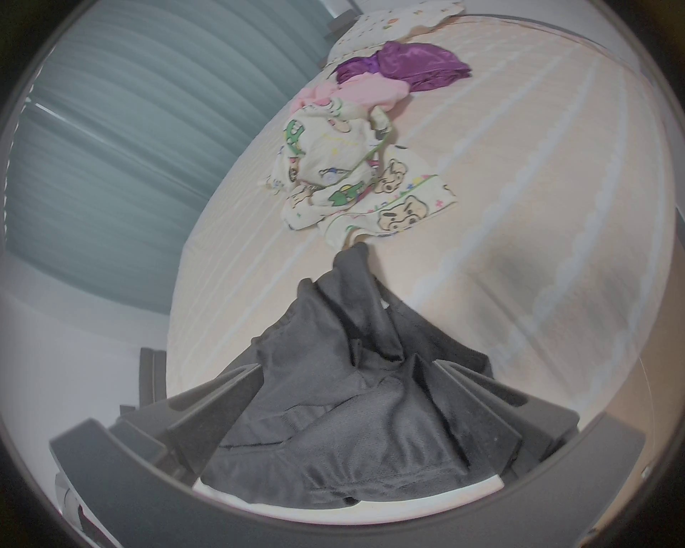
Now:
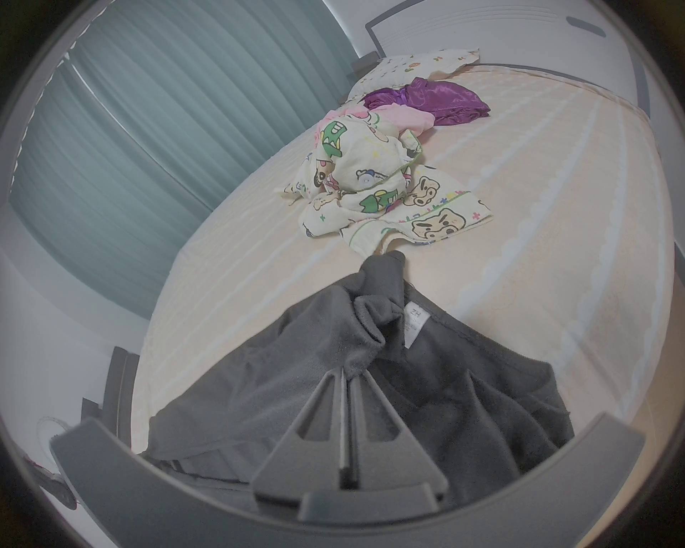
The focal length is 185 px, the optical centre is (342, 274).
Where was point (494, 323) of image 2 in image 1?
[444, 313]
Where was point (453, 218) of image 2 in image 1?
[417, 207]
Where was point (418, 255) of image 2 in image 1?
[382, 246]
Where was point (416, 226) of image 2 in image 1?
[383, 216]
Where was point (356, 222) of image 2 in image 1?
[328, 216]
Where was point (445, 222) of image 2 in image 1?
[409, 210]
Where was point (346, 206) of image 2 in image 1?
[317, 203]
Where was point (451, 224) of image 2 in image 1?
[414, 213]
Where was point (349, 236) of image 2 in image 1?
[323, 230]
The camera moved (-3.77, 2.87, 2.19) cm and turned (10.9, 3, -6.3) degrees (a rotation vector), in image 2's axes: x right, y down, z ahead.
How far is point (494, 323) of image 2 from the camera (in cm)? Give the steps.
Same point in image 1: (444, 313)
Lens distortion: too large to triangulate
Depth by eye: about 10.3 cm
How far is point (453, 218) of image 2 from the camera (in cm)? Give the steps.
Same point in image 1: (417, 207)
Lens distortion: too large to triangulate
Depth by eye: about 15.8 cm
